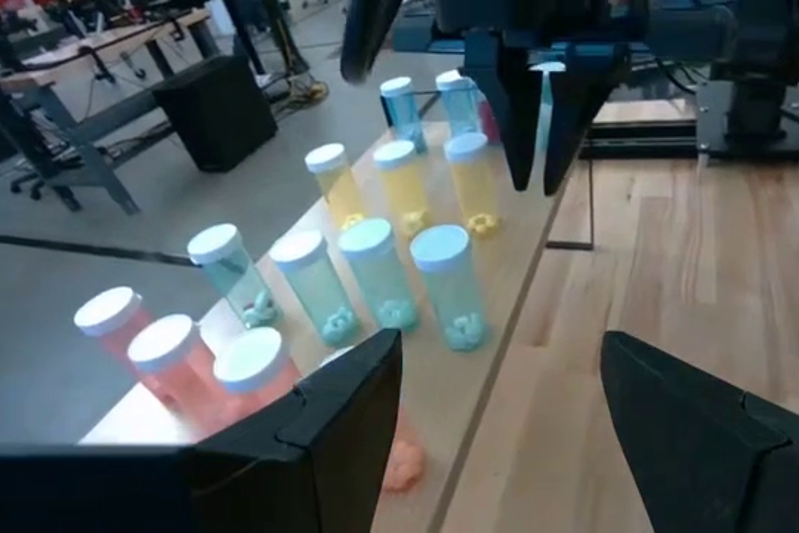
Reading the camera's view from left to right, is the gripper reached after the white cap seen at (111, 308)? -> Yes.
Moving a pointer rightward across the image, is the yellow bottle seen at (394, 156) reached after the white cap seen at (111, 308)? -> Yes.
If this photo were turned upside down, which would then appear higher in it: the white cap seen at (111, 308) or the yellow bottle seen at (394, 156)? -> The white cap.
